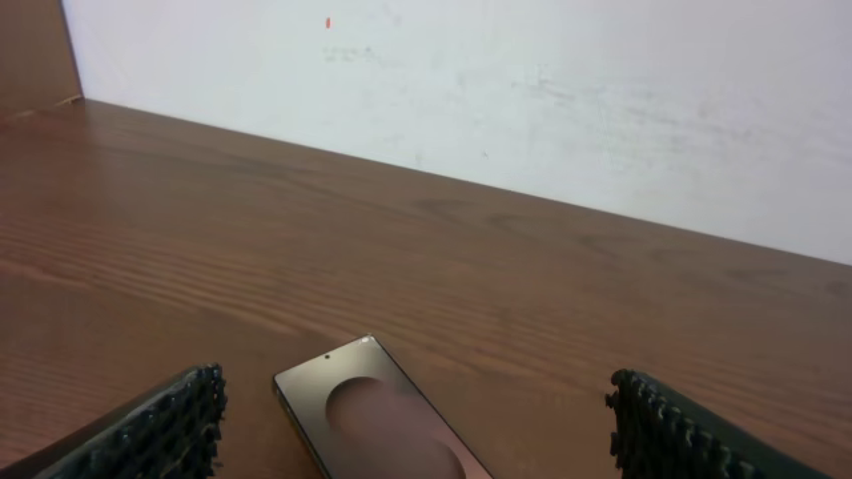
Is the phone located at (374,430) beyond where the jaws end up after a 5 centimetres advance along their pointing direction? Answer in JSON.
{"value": true}
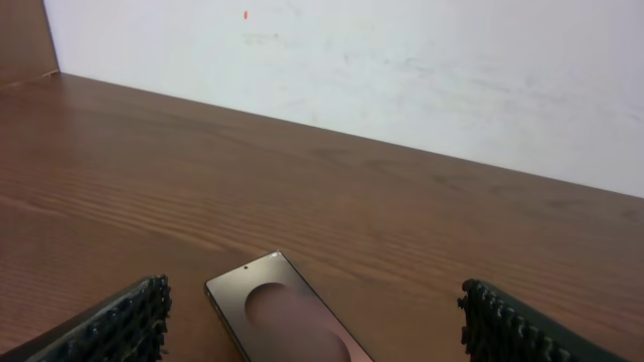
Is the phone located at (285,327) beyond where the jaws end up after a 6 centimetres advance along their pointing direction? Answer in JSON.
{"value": true}
